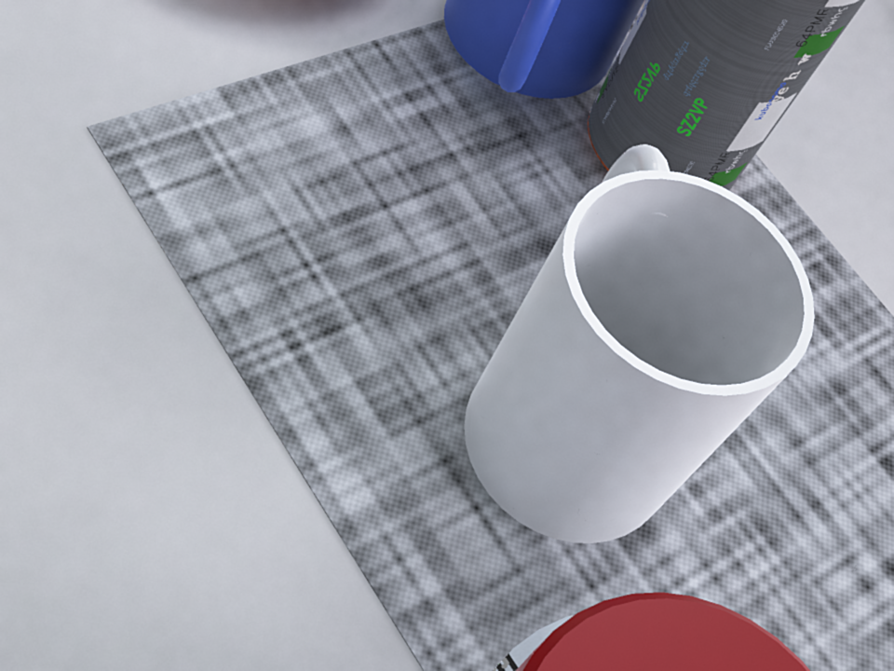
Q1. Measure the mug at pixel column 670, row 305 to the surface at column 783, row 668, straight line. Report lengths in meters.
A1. 0.187 m

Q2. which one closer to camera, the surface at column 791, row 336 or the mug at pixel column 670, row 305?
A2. the surface at column 791, row 336

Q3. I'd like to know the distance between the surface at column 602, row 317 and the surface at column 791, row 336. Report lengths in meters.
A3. 0.085 m

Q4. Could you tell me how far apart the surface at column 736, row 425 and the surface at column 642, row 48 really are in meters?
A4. 0.164 m

